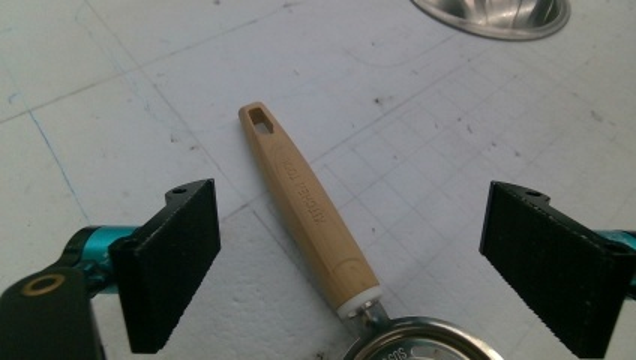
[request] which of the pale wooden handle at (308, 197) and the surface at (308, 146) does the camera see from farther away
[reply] surface at (308, 146)
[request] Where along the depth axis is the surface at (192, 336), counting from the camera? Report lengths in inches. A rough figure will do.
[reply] 5
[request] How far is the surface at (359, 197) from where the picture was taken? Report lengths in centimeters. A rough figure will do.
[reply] 17
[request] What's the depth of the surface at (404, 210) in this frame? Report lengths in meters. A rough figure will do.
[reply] 0.17
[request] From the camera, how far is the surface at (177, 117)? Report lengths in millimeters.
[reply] 189
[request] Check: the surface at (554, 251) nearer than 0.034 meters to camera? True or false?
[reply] false
